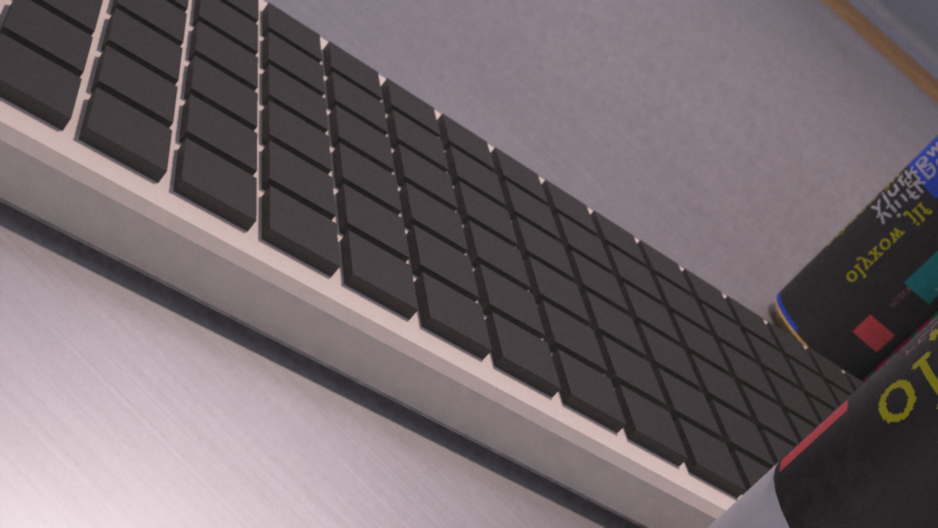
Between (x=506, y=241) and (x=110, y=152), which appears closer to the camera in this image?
(x=110, y=152)

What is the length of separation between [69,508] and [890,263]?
13.57 inches

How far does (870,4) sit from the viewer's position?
9.895 ft

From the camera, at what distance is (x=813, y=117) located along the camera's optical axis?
3.204 feet

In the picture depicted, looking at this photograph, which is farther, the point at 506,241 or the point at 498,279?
the point at 506,241

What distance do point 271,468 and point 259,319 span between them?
0.035m

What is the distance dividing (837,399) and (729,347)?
5.2 cm

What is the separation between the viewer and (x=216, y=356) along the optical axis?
0.232 meters

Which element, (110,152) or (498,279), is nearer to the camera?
(110,152)

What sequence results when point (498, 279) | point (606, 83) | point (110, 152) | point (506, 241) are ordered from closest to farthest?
point (110, 152)
point (498, 279)
point (506, 241)
point (606, 83)

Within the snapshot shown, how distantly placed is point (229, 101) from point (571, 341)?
94 millimetres

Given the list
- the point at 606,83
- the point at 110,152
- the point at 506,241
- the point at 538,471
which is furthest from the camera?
the point at 606,83

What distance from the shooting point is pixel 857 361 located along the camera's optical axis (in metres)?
0.467

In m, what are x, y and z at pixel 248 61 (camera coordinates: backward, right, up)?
(-0.296, -0.051, 0.047)

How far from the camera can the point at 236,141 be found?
0.261 meters

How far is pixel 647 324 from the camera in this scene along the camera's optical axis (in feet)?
1.117

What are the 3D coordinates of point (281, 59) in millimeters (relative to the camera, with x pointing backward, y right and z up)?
(-311, -45, 49)

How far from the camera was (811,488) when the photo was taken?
235 mm

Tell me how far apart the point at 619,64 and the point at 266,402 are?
457 millimetres

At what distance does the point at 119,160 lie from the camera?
9.10 inches

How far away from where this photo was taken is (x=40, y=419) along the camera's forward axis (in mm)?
190

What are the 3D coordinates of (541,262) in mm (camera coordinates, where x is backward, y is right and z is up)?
(-325, 18, 0)

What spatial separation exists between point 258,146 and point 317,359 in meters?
0.052
